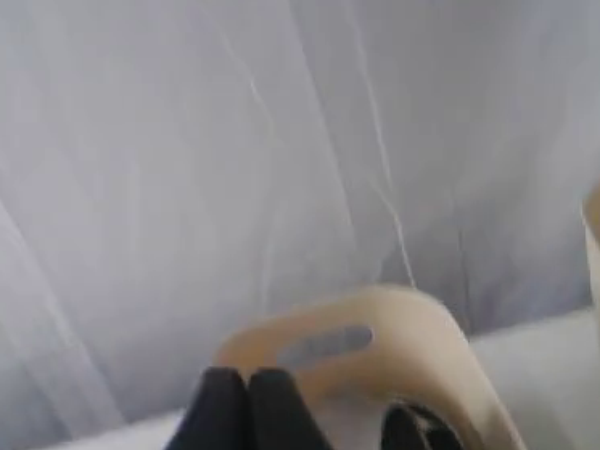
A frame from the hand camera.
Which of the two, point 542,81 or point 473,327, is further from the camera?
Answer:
point 473,327
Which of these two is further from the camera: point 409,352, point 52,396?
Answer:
point 52,396
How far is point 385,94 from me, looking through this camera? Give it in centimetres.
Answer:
61.7
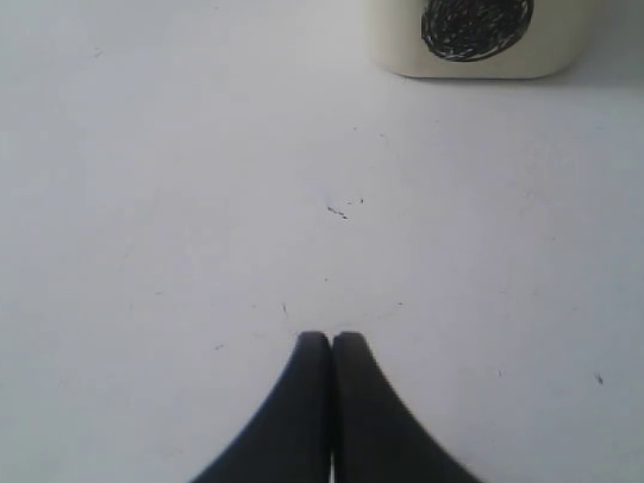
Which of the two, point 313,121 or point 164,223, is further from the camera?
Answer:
point 313,121
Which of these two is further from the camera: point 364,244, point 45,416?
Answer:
point 364,244
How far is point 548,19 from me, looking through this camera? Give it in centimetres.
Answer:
35.6
